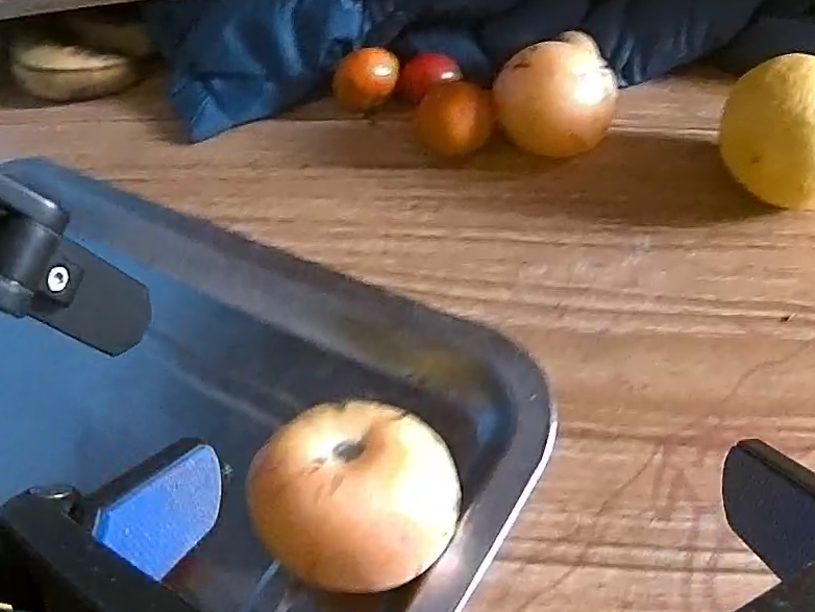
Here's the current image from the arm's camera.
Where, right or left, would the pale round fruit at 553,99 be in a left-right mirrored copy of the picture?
left
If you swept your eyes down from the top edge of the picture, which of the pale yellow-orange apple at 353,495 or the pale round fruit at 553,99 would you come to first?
the pale round fruit
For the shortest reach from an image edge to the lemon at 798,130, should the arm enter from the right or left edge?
right
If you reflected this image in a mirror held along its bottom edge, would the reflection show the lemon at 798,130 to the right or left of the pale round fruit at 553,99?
right
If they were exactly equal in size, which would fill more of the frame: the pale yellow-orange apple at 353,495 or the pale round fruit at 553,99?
the pale yellow-orange apple
